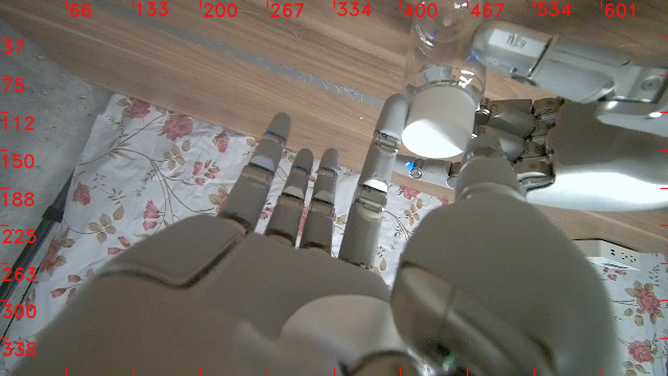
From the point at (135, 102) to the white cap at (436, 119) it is 64.7 cm.
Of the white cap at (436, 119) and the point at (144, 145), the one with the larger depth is the point at (144, 145).
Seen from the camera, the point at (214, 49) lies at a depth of 31.2 cm.
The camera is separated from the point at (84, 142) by 49.1 cm.
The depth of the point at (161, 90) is 44.6 cm.
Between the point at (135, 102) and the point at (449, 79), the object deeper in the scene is the point at (135, 102).
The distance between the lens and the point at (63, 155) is 48.5 cm.
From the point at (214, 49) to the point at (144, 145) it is 32.8 cm.
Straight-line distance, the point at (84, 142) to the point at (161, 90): 21.9 cm.
